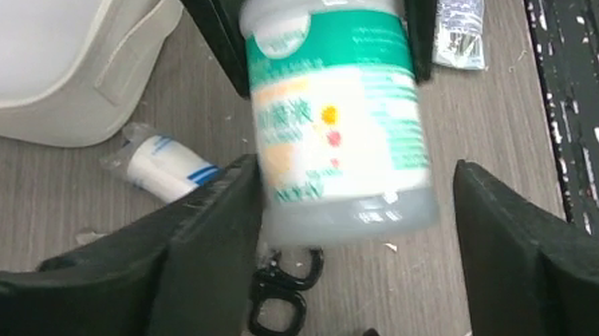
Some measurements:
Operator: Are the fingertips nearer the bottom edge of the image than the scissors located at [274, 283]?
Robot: No.
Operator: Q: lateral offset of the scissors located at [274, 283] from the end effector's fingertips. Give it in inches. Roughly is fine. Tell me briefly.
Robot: Estimate: 2 in left.
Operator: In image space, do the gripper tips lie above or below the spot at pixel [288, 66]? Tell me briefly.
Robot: In the image, the gripper tips are below the spot at pixel [288, 66].
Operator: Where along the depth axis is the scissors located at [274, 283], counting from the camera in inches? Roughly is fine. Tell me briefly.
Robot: The scissors located at [274, 283] sits about 12 in away.
